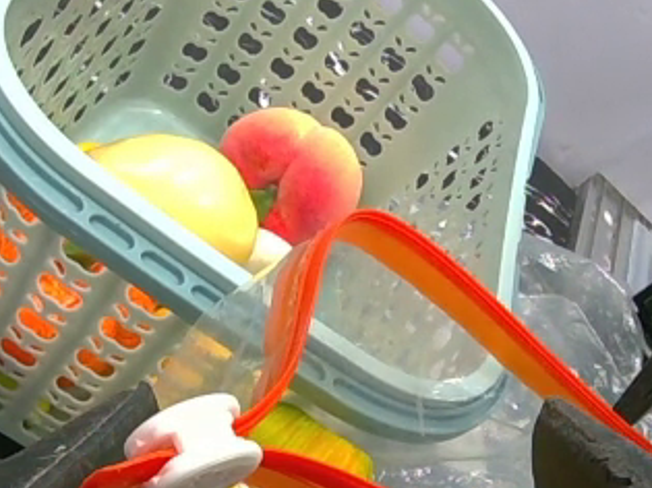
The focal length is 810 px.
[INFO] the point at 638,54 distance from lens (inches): 30
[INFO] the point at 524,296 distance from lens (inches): 21
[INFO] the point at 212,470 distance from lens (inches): 5
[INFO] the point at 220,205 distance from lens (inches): 14
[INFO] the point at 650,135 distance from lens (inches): 31
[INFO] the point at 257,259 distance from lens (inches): 17
